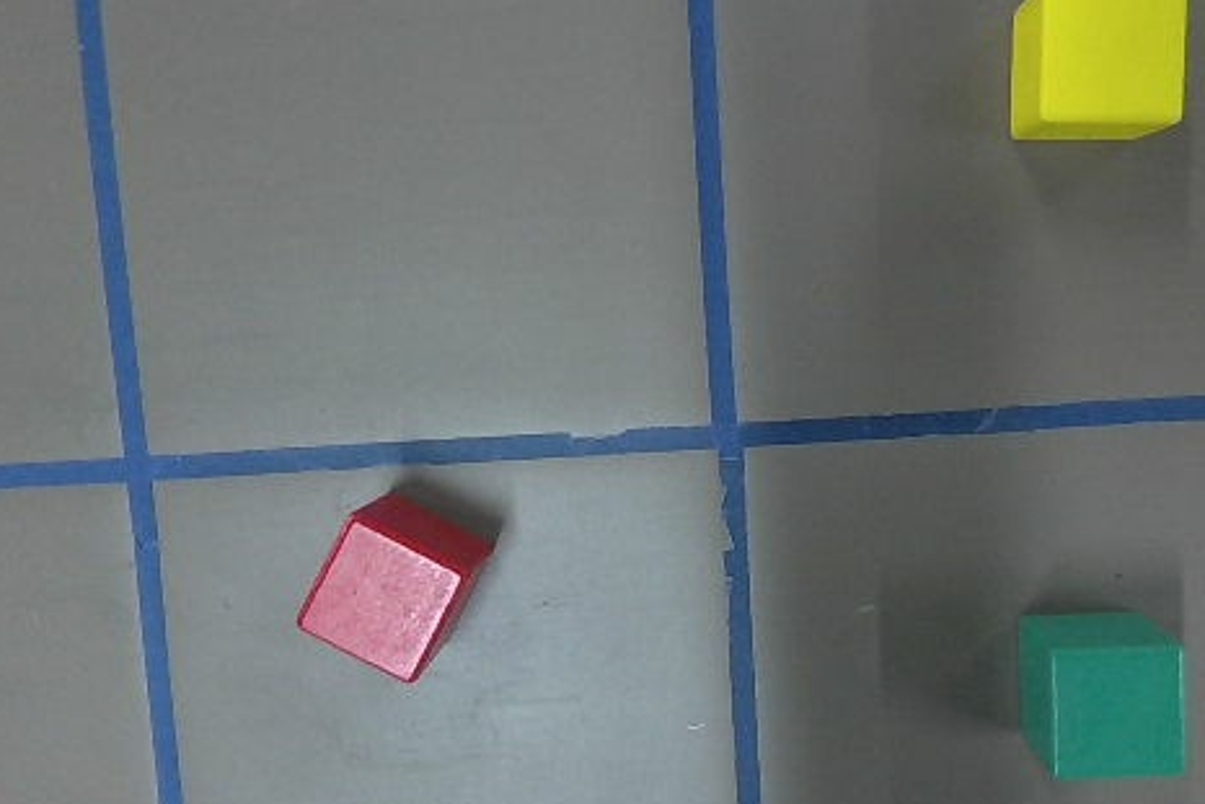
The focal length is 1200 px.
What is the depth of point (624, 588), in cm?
48.7
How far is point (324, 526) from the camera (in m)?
0.487
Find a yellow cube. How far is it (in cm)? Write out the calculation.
Position in the image: (1097, 65)
Edge pixels: (1014, 58), (1183, 58)
Apparent size = 1183 - 1014 = 169 px
Physical size ≈ 5.8 cm
Distance from the camera = focal length * physical size / apparent size = 1200 * 5.8 / 169 = 41.2 cm
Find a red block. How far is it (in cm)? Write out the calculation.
Position in the image: (396, 577)
Edge pixels: (357, 655), (431, 513)
Apparent size = sqrt((431 - 357)^2 + (655 - 513)^2) = 160 px
Physical size ≈ 6.1 cm
Distance from the camera = focal length * physical size / apparent size = 1200 * 6.1 / 160 = 45.8 cm
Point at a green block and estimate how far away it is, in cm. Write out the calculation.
Position in the image: (1097, 673)
Edge pixels: (1099, 613), (1104, 776)
Apparent size = sqrt((1104 - 1099)^2 + (776 - 613)^2) = 163 px
Physical size ≈ 6.2 cm
Distance from the camera = focal length * physical size / apparent size = 1200 * 6.2 / 163 = 45.6 cm
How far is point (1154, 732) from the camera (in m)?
0.435
